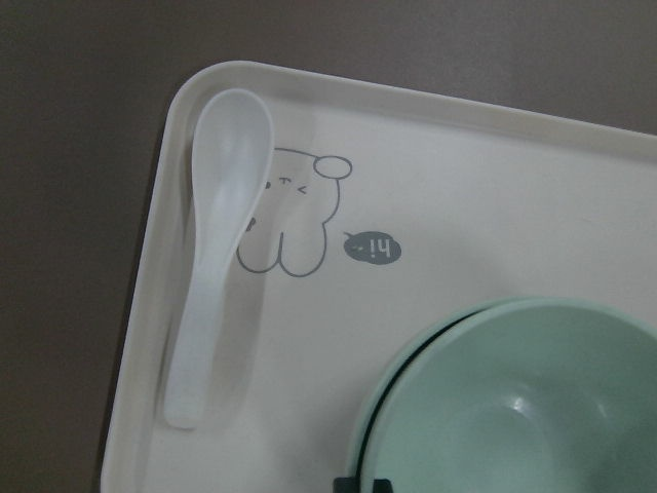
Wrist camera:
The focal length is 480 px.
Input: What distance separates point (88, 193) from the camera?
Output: 0.219 metres
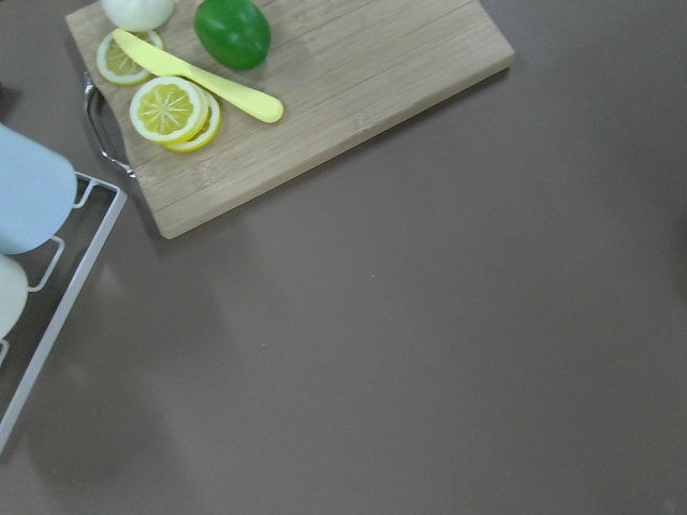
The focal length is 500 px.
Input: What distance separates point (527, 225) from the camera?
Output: 0.402 metres
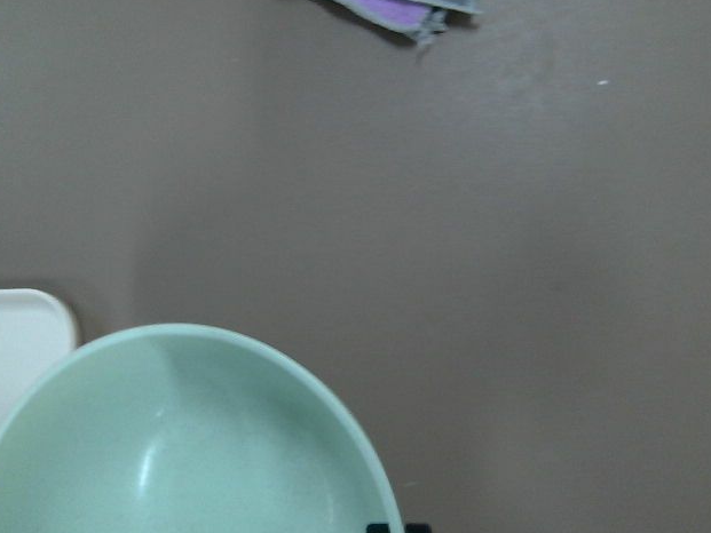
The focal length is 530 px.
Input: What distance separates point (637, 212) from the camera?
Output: 0.292 metres
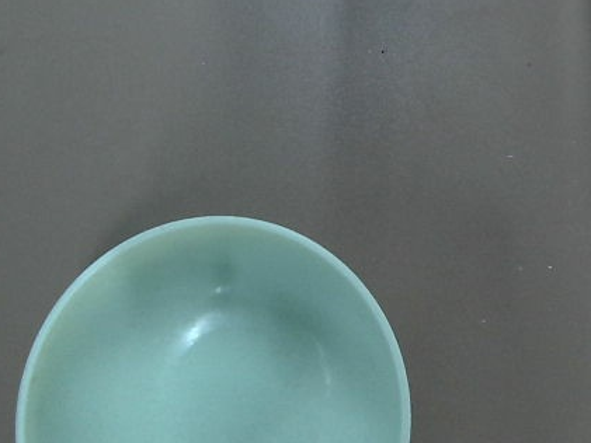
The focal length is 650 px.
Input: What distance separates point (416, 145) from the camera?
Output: 0.296 metres
